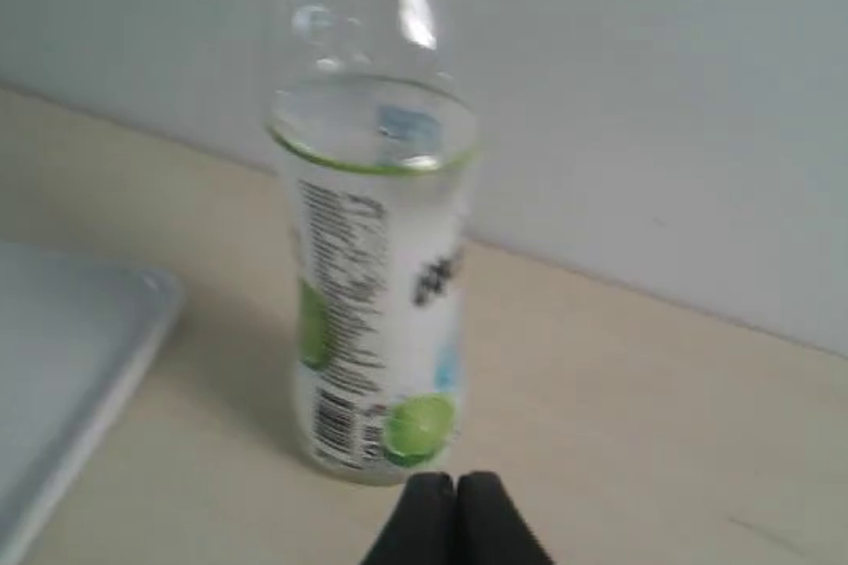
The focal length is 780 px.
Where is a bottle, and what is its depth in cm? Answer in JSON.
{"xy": [373, 283], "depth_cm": 25.7}
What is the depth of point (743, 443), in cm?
36.9
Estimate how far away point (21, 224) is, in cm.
44.4
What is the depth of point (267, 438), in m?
0.336
